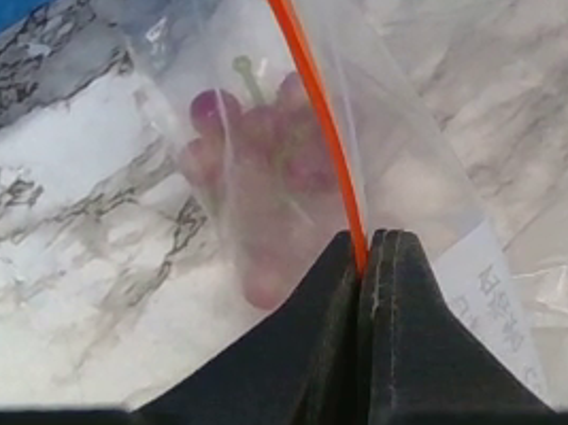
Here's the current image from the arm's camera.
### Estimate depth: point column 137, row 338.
35.3 centimetres

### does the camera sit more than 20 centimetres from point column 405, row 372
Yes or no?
No

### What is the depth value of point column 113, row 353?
35.2 centimetres

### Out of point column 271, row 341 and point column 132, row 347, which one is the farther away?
Point column 132, row 347

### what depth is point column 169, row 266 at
35.9 centimetres

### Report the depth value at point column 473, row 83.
37.5 centimetres

